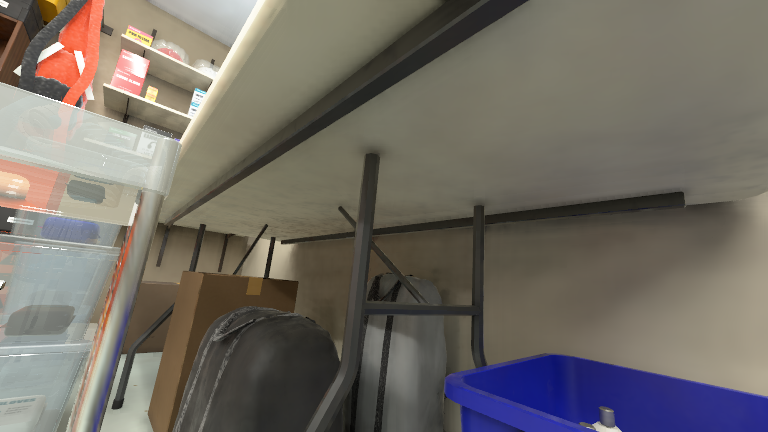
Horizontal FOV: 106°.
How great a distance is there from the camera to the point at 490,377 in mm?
435

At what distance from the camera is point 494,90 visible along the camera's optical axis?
296mm

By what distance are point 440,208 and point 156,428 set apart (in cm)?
109.6

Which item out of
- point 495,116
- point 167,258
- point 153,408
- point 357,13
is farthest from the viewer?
point 167,258

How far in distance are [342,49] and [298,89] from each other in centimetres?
8.5

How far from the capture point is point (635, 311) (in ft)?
1.976

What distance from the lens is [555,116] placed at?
32.9 centimetres

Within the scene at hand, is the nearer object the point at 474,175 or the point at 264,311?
the point at 474,175

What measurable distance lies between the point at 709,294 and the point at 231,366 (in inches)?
36.53

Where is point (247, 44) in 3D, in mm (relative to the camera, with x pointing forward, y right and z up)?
(271, -127, 160)

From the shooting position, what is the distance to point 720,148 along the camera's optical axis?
1.185 feet

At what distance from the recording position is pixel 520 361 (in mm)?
513

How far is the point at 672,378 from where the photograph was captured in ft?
1.625

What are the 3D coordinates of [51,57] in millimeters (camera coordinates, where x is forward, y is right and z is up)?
(1483, -1693, 807)

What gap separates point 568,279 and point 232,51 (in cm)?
79.3

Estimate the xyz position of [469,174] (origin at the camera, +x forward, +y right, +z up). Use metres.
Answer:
(0.510, 0.150, 0.073)

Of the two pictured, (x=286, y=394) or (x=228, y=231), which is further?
(x=228, y=231)

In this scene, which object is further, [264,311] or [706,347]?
[264,311]

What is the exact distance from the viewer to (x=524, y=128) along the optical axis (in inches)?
14.07

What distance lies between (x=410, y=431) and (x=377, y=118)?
27.60 inches

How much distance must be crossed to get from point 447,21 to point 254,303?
1.062 metres

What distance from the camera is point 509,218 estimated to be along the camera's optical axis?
0.709 meters

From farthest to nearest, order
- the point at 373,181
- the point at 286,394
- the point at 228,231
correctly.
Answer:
1. the point at 228,231
2. the point at 286,394
3. the point at 373,181
